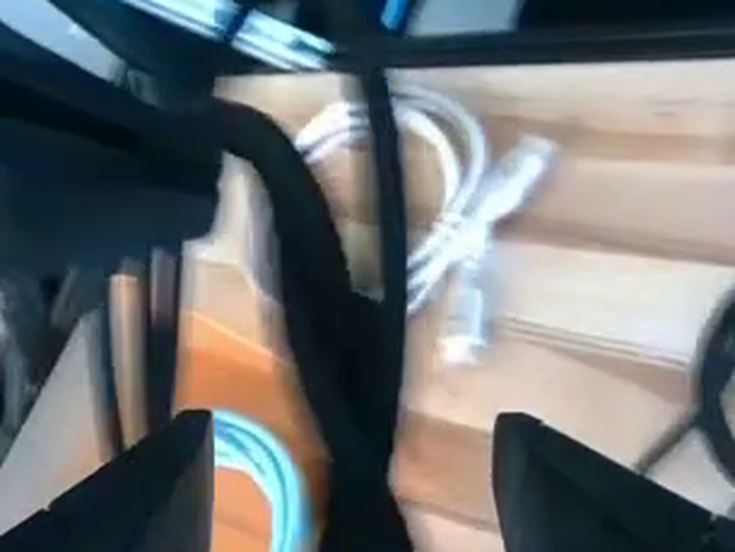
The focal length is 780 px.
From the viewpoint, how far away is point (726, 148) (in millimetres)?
341

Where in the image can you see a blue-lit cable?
[283,524]

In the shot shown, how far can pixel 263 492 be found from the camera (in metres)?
0.386

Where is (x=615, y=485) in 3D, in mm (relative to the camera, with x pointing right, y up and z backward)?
(26, -22, -82)

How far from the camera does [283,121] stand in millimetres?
500

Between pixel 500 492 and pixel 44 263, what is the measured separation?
86 mm

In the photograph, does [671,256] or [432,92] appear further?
[432,92]

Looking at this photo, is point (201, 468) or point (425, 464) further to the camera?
point (425, 464)

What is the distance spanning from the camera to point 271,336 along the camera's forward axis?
16.72 inches

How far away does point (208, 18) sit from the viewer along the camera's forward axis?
50.2cm

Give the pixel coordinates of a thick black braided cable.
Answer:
(350,485)

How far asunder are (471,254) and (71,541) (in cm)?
31.5

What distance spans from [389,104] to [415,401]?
170mm

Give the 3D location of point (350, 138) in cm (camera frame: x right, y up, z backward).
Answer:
(-1.1, 7.7, -44.7)

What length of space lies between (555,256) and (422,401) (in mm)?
89

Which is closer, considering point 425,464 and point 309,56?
point 425,464

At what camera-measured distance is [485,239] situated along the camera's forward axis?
376 mm

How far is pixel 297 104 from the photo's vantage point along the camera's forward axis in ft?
1.635

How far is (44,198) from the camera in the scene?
0.410 feet
